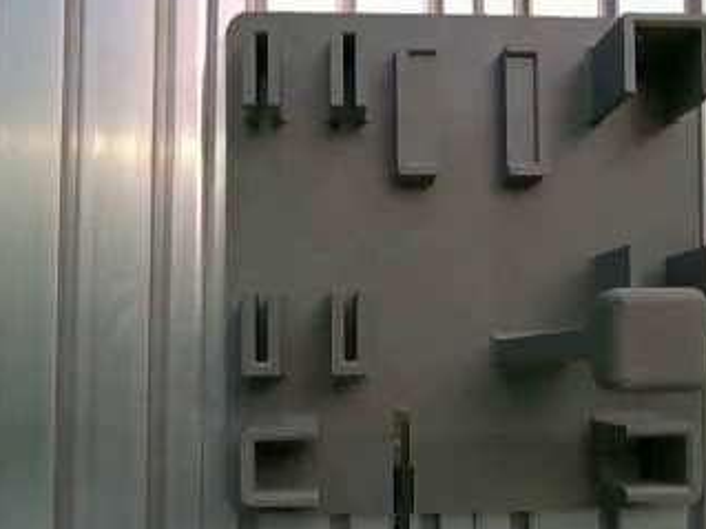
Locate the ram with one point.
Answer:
[403, 514]

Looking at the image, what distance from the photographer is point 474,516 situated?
1.226 ft

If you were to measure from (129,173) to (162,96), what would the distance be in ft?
0.121

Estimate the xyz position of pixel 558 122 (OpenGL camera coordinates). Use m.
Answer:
(0.090, 0.061, -0.391)

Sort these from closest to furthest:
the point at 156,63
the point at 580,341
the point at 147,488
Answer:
the point at 580,341, the point at 147,488, the point at 156,63

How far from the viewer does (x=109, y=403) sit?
1.211 feet

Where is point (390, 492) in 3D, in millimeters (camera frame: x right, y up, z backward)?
(16, -98, -369)

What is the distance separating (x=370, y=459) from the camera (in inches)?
14.55

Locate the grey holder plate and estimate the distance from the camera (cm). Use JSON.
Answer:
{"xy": [459, 249], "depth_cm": 38.1}

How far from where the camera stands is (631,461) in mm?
362

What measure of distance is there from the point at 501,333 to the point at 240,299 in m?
0.112

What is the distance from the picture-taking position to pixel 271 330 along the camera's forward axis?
1.161 feet

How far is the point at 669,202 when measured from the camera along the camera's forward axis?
15.36 inches

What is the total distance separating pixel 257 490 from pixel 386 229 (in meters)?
0.123

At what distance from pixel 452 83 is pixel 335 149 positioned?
0.192 ft

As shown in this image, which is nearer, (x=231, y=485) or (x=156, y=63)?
(x=231, y=485)

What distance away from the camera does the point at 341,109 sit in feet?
1.212

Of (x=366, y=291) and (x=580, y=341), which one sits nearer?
(x=580, y=341)

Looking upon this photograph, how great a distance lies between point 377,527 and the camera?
36.9 centimetres
